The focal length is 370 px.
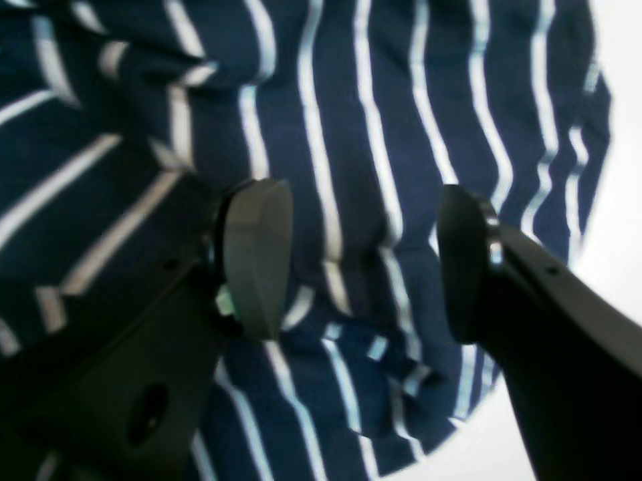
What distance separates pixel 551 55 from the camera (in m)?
0.173

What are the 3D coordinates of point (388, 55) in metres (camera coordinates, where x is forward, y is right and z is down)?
(0.165, 0.032, -0.085)

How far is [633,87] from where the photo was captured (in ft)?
0.601

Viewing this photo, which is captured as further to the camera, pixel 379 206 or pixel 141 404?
pixel 379 206

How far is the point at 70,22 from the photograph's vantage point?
144 mm

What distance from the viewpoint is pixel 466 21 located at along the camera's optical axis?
162 mm

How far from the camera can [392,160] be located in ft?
0.556

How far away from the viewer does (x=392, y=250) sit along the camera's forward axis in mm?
174

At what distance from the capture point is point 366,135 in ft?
0.550

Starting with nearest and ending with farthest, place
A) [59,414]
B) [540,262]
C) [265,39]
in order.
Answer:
1. [59,414]
2. [540,262]
3. [265,39]

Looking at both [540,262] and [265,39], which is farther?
[265,39]

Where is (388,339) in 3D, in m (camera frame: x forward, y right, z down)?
(0.183, 0.035, 0.050)

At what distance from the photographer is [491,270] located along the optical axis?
0.078m

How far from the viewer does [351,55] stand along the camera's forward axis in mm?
163

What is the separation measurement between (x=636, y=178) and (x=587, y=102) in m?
0.057

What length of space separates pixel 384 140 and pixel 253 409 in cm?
14.4

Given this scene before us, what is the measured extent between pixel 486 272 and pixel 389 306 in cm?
10.1

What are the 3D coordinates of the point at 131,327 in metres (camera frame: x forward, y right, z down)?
(0.065, -0.031, 0.015)

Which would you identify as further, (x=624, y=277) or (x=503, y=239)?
(x=624, y=277)

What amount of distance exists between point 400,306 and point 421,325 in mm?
15

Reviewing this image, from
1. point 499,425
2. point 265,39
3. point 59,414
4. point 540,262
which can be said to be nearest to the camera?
point 59,414

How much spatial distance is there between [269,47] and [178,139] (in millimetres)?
53
